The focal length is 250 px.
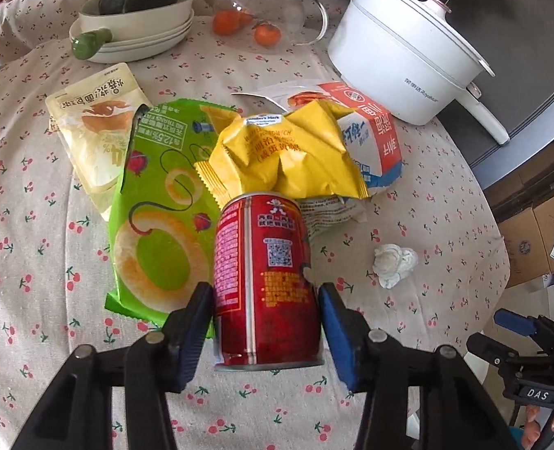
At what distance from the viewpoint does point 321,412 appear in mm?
151

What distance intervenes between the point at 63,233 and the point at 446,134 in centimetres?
59.4

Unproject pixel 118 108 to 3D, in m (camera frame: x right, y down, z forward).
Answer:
(-0.144, -0.108, 0.179)

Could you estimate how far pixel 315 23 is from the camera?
376 millimetres

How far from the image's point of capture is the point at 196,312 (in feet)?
0.293

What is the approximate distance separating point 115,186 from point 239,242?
11.9cm

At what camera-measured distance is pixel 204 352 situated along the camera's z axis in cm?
14.6

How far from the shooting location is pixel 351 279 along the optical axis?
206 mm

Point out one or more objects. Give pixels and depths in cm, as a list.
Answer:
- red can (265, 279): 9.9 cm

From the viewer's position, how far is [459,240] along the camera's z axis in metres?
0.285

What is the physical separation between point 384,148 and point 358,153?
0.049 metres

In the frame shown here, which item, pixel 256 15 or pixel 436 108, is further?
pixel 436 108

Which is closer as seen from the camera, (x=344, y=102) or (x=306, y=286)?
(x=306, y=286)

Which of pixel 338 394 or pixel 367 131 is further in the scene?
pixel 367 131

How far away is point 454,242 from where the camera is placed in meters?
0.277

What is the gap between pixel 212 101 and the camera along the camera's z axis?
0.232 metres

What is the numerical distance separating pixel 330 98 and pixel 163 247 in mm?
198

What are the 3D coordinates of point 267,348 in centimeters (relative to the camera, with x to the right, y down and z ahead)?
(-0.3, 4.6, 8.5)
